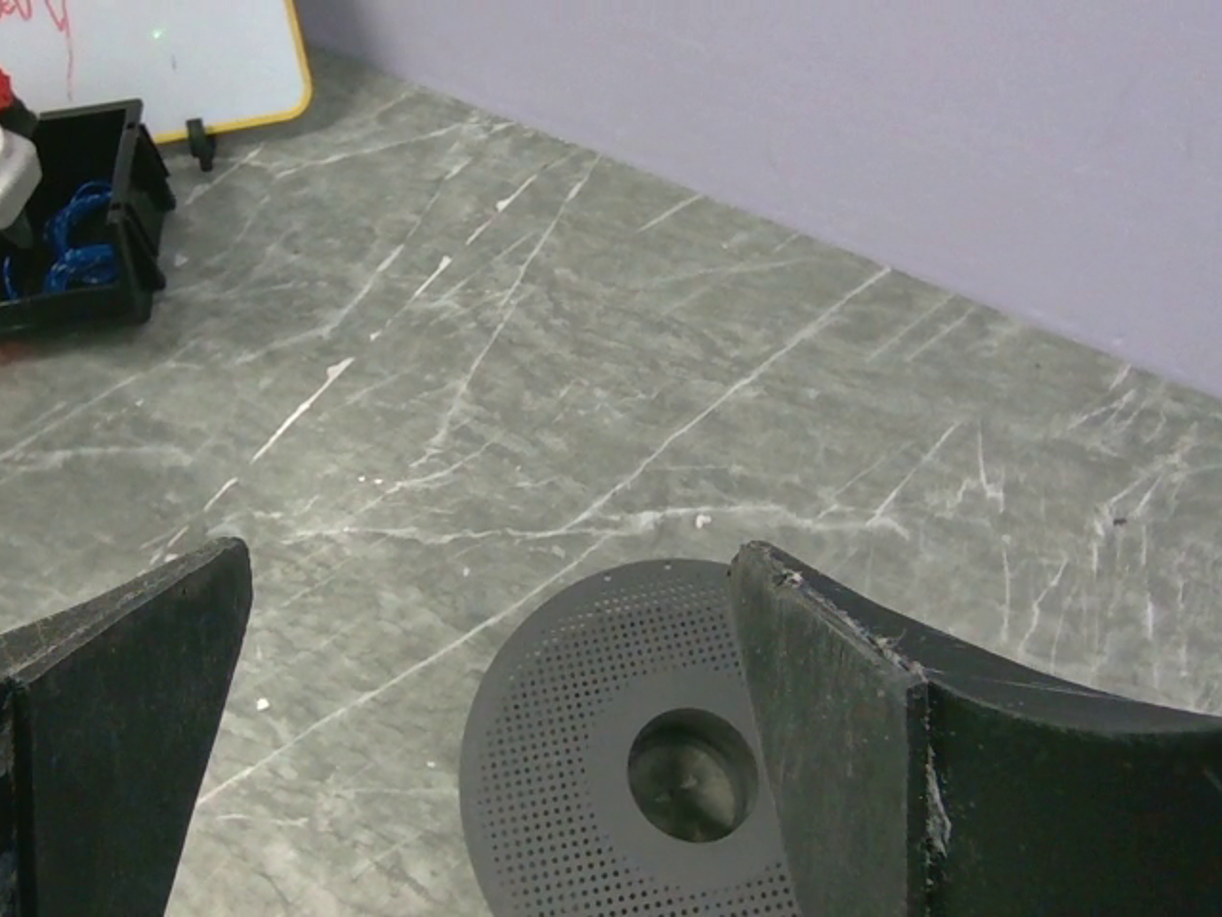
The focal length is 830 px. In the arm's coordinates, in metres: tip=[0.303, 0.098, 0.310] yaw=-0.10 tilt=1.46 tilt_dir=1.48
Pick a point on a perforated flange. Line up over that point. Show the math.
Perforated flange: at (615, 658)
Where the gripper would land: (542, 816)
Error right in the image ~ 0.034 m
Error up in the image ~ 0.069 m
Image right, in the arm's axes = (cos(yaw), sin(yaw)) = (cos(-0.10), sin(-0.10)) = (0.995, -0.100)
Image up, in the arm's axes = (-sin(yaw), cos(yaw)) = (0.100, 0.995)
Move = error right * image right + error up * image up = 0.034 * (0.995, -0.100) + 0.069 * (0.100, 0.995) = (0.041, 0.065) m
Target = tip + move = (0.303, 0.098) + (0.041, 0.065) = (0.344, 0.163) m
Length of the move = sqrt(0.041**2 + 0.065**2) = 0.077 m
Already lined up (within 0.02 m)? 0.077 >= 0.02, so no
